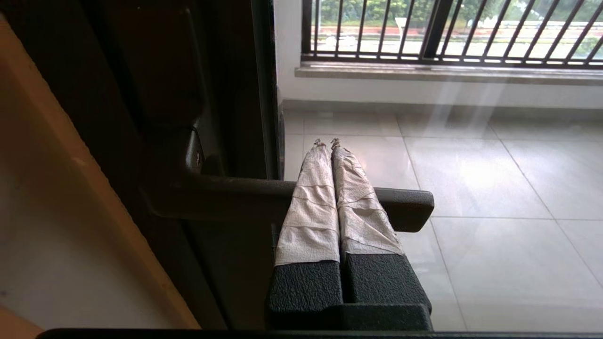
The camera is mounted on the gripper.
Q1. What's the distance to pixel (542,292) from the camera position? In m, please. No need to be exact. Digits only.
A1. 1.2

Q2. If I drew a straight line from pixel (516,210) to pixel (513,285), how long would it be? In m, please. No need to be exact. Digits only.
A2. 0.4

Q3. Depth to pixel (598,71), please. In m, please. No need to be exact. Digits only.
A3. 1.9

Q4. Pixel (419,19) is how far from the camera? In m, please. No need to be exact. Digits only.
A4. 1.7

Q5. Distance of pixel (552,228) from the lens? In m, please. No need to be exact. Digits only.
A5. 1.4

